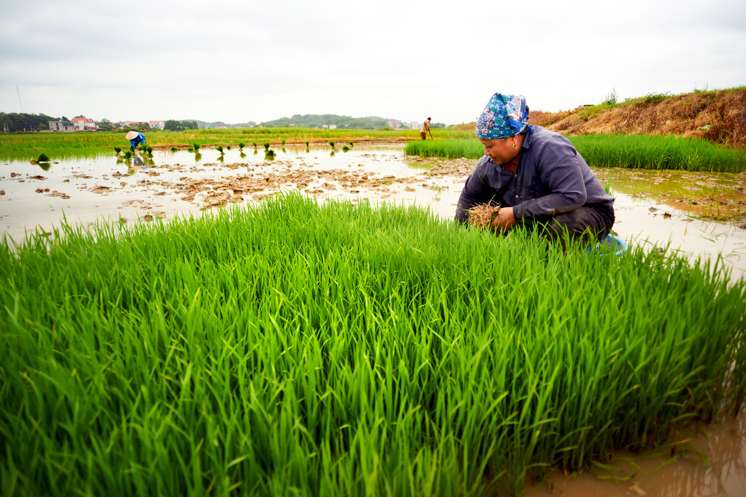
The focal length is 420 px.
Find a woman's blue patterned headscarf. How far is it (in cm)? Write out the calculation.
Position in the image: (503, 117)
Opposite edges: (477, 133), (525, 103)
Span in pixels = √((525 - 477)² + (133 - 103)²) = 57 px
Actual span ≈ 24.0 cm
Distance from the camera = focal length · actual span / span in pixels = 420 · 24.0 / 57 = 176.8 cm
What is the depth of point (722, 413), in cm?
110.3
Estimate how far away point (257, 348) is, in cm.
103.5
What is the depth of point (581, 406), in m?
0.950
